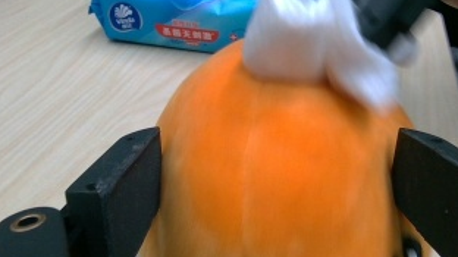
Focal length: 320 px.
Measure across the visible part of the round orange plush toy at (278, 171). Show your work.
Actual size ~ 6.5 cm
Edge pixels: (163, 171), (389, 171)
Size in the image = 389 - 163 = 226 px
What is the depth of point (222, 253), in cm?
7.5
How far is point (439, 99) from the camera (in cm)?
27.0
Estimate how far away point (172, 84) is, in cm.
27.8
